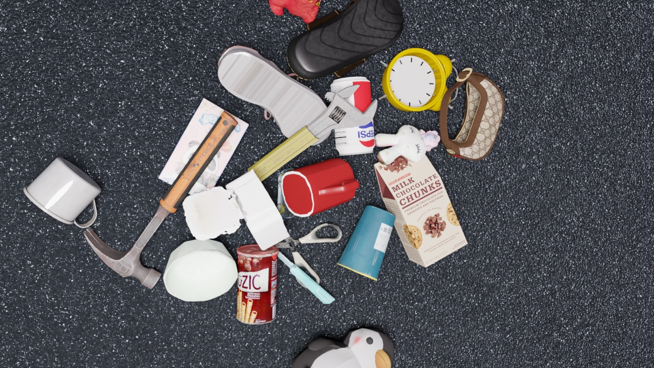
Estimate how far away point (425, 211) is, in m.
0.842
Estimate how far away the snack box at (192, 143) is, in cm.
79.1
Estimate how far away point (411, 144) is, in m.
0.826
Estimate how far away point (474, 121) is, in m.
0.846
